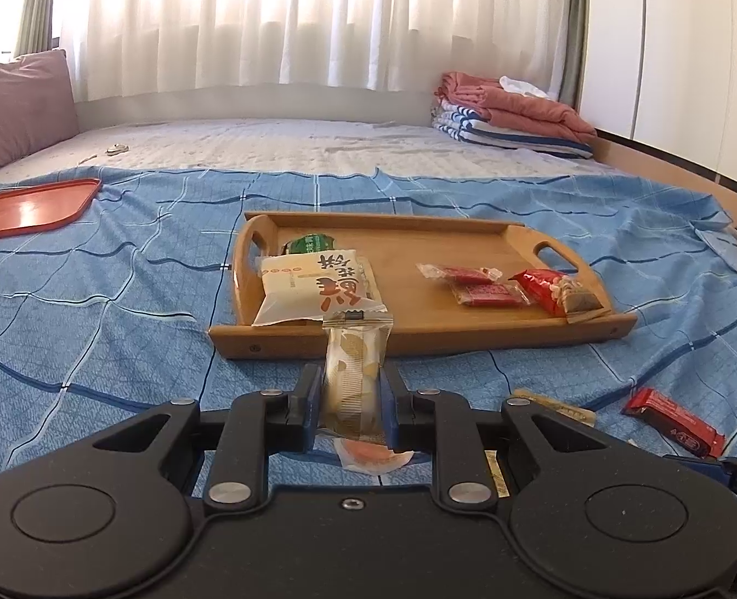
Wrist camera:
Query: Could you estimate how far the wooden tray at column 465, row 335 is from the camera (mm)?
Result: Approx. 300 millimeters.
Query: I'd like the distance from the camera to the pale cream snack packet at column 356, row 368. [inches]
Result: Approx. 6 inches.
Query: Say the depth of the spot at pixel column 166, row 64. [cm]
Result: Approx. 125 centimeters.
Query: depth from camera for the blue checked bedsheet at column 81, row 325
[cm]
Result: Approx. 27 centimeters.
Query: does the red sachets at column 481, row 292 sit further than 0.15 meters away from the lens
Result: Yep.
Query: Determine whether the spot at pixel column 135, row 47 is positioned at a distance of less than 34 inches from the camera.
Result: Nope.
